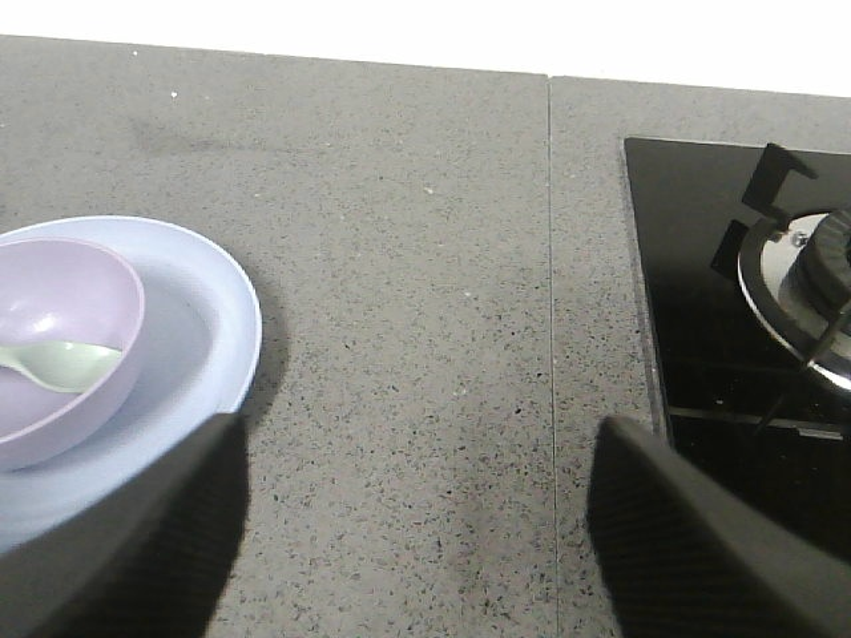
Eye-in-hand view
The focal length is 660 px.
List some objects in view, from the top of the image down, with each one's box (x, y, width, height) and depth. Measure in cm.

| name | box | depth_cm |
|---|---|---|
| black gas stove | [625, 138, 226, 422] | 44.7 |
| light blue plate | [0, 217, 262, 335] | 39.2 |
| purple bowl | [0, 238, 145, 233] | 38.7 |
| light green spoon | [0, 340, 121, 53] | 35.0 |

